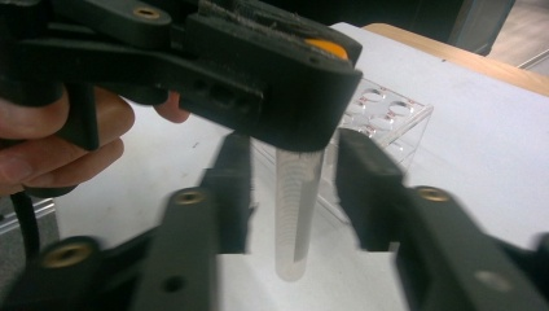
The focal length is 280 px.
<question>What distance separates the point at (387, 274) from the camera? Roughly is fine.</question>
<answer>roughly 189 mm</answer>
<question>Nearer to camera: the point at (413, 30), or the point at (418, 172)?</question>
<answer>the point at (418, 172)</answer>
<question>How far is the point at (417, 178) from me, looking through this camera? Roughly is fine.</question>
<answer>roughly 248 mm</answer>
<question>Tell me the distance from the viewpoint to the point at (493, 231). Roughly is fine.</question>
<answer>roughly 209 mm</answer>
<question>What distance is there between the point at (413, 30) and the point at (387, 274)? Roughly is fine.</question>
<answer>roughly 1389 mm</answer>
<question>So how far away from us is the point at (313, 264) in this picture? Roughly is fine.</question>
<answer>roughly 196 mm</answer>
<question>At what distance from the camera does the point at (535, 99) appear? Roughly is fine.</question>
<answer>roughly 325 mm</answer>
